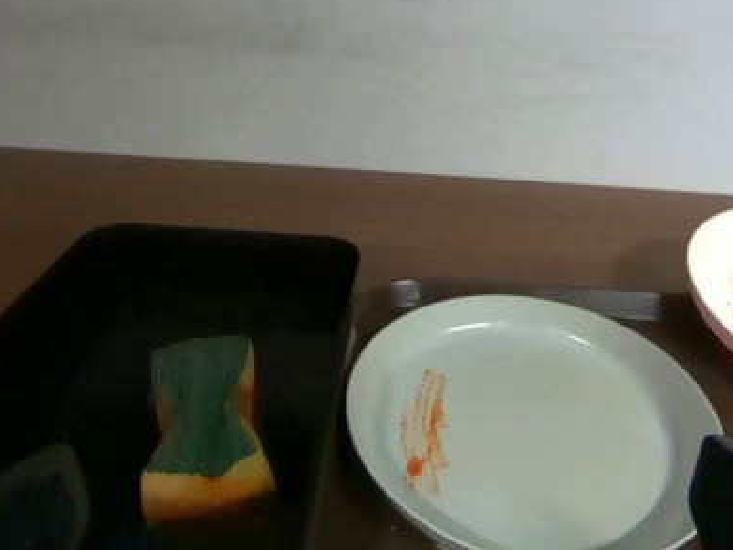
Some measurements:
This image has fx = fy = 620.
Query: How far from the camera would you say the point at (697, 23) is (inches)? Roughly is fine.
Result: Approximately 20 in.
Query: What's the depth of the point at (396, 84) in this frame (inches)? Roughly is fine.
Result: 23 in, roughly.
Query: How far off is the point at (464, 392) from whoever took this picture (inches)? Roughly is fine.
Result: The depth is 14 in.
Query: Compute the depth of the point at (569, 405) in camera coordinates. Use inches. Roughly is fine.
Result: 14 in or so.
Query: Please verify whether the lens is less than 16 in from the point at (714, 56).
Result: no
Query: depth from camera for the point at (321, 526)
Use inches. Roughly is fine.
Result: Looks like 11 in.
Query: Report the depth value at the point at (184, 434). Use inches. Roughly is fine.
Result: About 12 in.
